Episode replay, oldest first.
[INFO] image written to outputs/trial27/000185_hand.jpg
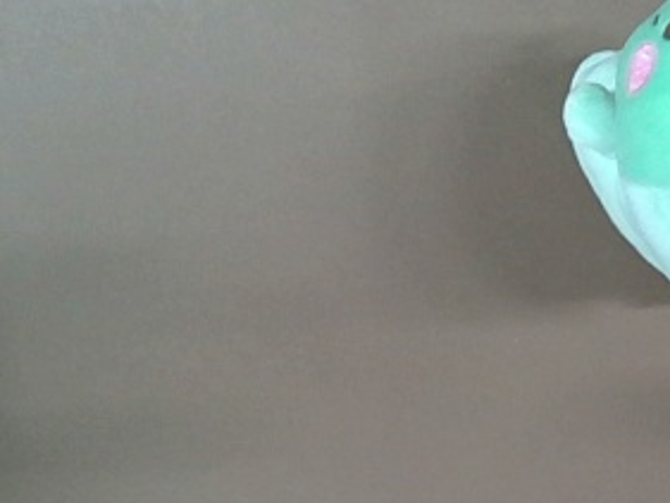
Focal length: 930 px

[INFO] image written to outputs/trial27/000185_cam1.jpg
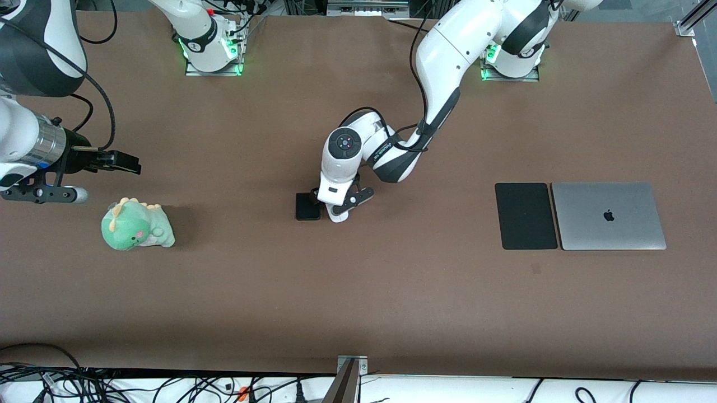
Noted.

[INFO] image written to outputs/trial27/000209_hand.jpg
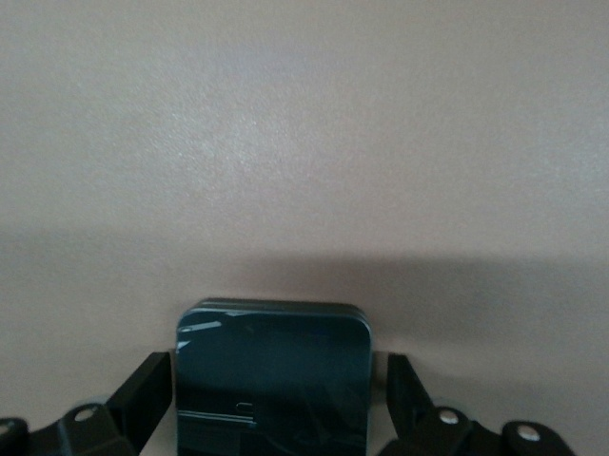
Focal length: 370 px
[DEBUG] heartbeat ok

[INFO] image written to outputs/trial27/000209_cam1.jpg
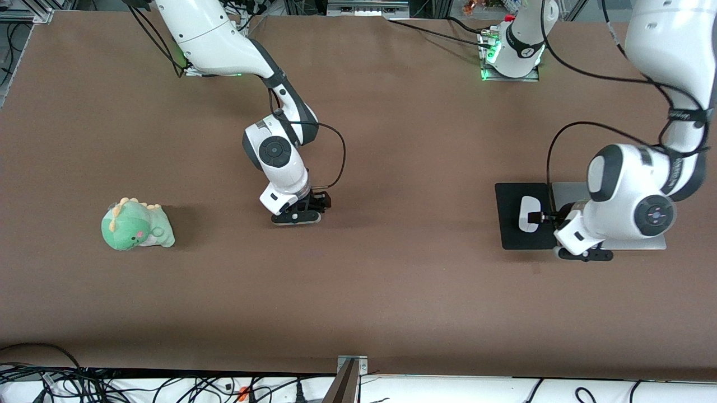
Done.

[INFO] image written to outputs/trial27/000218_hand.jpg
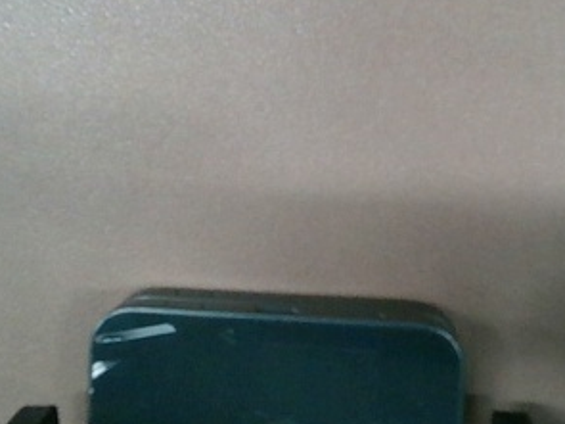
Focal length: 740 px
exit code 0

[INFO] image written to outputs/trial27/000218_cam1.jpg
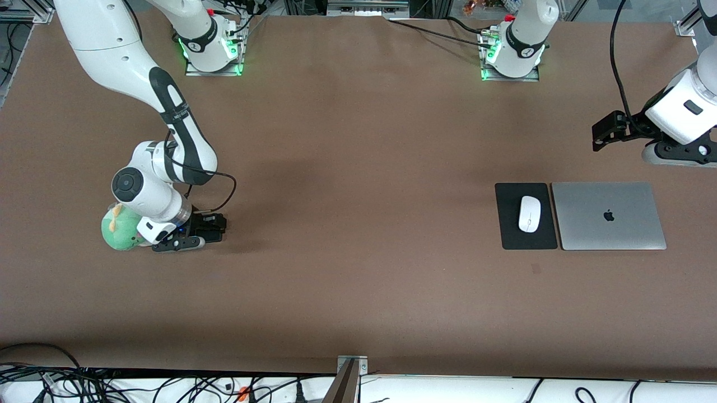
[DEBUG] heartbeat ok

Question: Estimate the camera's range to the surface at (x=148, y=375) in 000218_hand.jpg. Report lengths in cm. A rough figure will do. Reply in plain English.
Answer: Depth: 14 centimeters.

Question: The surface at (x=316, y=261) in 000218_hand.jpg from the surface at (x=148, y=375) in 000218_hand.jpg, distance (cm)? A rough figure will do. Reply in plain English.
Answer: Estimated: 4 centimeters.

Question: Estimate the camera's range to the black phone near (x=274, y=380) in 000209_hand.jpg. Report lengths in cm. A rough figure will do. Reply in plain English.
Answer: Around 14 centimeters.

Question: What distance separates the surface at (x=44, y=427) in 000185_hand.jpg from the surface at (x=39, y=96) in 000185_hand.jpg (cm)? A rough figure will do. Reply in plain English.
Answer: It's about 18 centimeters.

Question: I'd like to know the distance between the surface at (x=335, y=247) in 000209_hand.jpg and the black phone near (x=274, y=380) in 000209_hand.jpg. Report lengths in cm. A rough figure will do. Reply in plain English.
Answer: Close to 6 centimeters.

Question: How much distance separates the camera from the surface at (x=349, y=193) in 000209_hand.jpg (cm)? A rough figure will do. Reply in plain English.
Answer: Roughly 15 centimeters from the viewpoint.

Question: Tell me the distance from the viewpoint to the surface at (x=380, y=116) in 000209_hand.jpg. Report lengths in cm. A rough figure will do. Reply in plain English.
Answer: Maybe 14 centimeters.

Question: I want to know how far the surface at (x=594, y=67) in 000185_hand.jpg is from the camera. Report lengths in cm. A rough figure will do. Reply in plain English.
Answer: 40 centimeters.

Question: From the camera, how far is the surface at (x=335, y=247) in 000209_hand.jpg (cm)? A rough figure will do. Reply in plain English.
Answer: Around 15 centimeters.

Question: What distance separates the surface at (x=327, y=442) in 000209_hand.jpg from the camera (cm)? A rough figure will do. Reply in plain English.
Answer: Its depth is about 14 centimeters.

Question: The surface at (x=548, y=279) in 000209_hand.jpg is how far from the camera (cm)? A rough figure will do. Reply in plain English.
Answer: Looks like 14 centimeters.

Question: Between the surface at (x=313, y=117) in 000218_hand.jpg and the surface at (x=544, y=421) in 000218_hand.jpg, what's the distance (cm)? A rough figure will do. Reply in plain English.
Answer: Somewhere around 8 centimeters.

